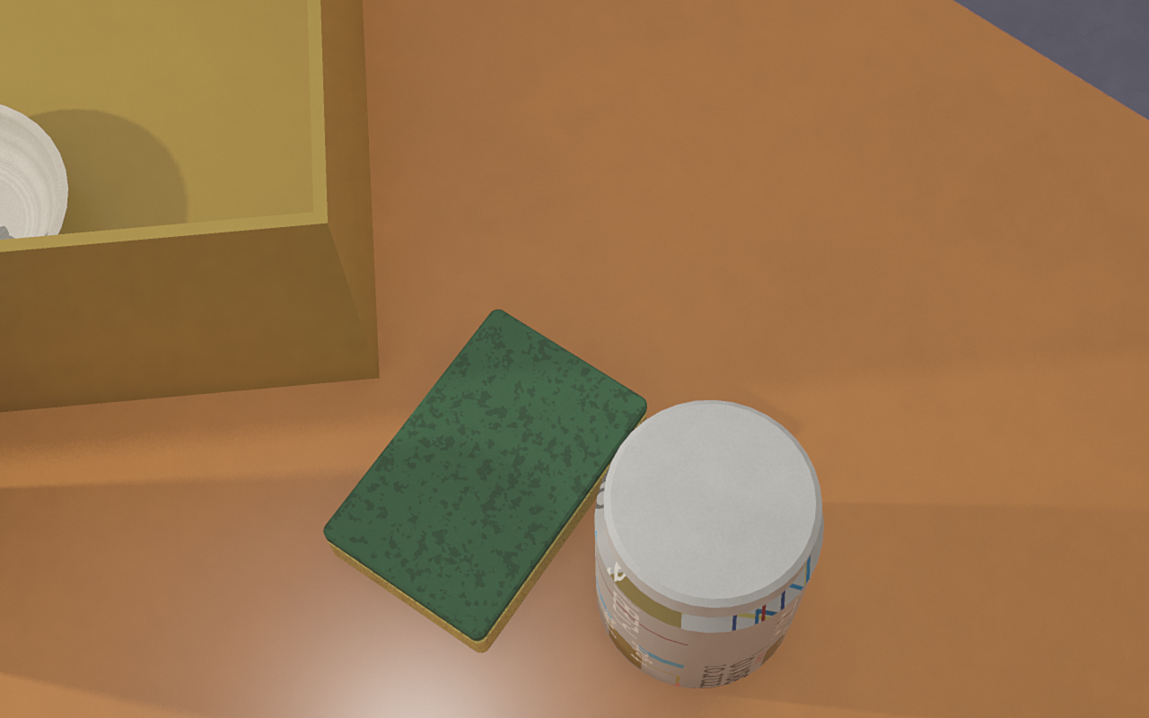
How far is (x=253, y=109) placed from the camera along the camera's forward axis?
2.079ft

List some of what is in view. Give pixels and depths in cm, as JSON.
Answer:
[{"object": "jar", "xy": [705, 542], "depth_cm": 45.4}]

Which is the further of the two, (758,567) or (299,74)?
(299,74)

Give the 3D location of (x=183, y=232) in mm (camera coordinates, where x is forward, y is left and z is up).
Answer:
(479, 118, 38)

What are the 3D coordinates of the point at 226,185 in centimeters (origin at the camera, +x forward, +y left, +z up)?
(62.0, 13.6, 6.8)

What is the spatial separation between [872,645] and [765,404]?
0.313 ft

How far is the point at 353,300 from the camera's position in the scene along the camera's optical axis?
0.53 m

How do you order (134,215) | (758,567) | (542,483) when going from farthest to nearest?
(134,215), (542,483), (758,567)

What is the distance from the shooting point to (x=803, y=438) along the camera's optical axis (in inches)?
22.70

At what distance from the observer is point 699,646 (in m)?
0.48

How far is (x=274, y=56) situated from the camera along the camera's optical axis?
0.64m

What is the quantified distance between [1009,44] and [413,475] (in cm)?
30.1

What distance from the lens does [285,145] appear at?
627 mm

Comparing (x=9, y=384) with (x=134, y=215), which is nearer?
(x=9, y=384)

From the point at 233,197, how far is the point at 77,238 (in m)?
0.14

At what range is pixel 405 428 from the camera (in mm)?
555

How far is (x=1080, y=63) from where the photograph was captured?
4.963 feet

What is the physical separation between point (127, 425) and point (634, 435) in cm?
21.5
